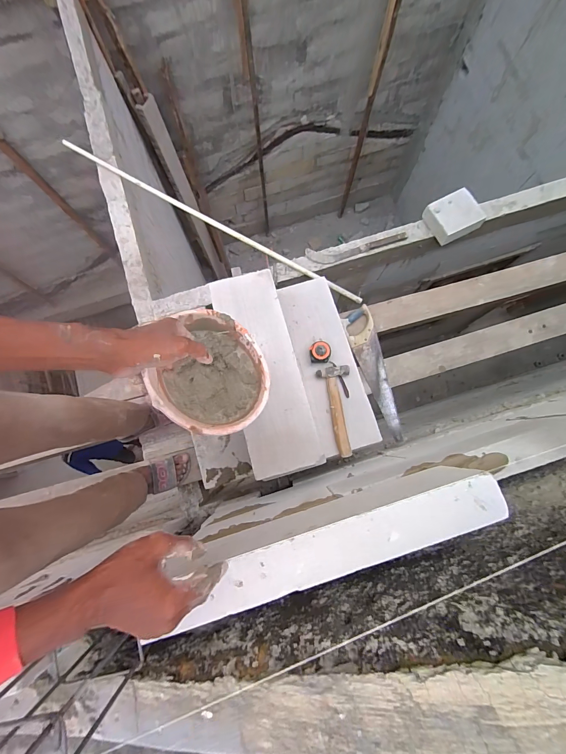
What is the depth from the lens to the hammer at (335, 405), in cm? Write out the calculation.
Opposite edges: (339, 366), (342, 458)
True size across the view ≈ 29.8 cm
Size in the image = √((342 - 339)² + (458 - 366)²) = 92 px
Focal length ≈ 330 px
Depth = focal length × true size / size in the image = 330 × 29.8 / 92 = 106.9 cm
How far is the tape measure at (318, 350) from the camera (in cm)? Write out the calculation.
Opposite edges: (319, 340), (319, 363)
True size across the view ≈ 7.6 cm
Size in the image = 363 - 340 = 23 px
Depth = focal length × true size / size in the image = 330 × 7.6 / 23 = 109.0 cm
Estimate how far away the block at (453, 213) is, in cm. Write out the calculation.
Opposite edges: (428, 230), (479, 204)
True size across the view ≈ 25.8 cm
Size in the image = √((479 - 428)² + (230 - 204)²) = 57 px
Depth = focal length × true size / size in the image = 330 × 25.8 / 57 = 149.4 cm
